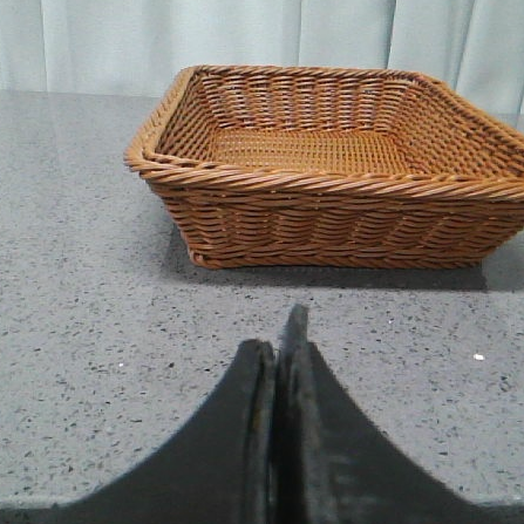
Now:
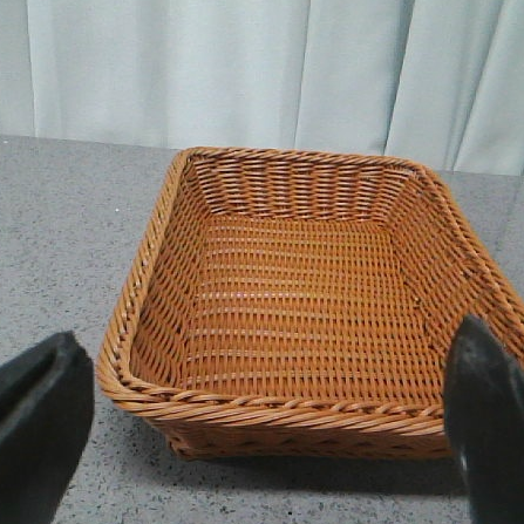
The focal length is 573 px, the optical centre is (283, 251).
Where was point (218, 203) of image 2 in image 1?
[226, 118]
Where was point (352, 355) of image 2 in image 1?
hidden
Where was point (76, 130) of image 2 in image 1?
[86, 84]
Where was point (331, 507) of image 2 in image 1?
[350, 296]
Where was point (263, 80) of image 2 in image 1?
[263, 25]
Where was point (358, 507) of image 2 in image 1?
[375, 296]
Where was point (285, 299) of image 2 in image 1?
hidden
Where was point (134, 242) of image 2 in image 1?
hidden
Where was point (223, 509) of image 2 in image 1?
[247, 296]
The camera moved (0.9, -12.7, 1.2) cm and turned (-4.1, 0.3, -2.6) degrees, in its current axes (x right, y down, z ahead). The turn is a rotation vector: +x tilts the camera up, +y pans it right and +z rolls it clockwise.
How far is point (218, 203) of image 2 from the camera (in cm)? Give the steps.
Same point in image 1: (226, 118)
Lens distortion: small
Corrected for the turn = (226, 118) rotated by (4.1, -0.3, 2.6) degrees = (229, 71)
Disparity in y = 71 - 203 = -132 px
Pixels from centre = 71 - 251 = -180 px
Depth = (focal length * move down - pixels from centre * move ahead) / disparity = (573 * (-12.7) - (-180) * 1.2) / (-132) = (-7277.1 - (-216)) / (-132) = -7061.1 / (-132) = 53.5 cm
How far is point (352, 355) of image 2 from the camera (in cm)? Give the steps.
Same point in image 1: hidden, so can't triangulate
Estimated depth: about 38.3 cm
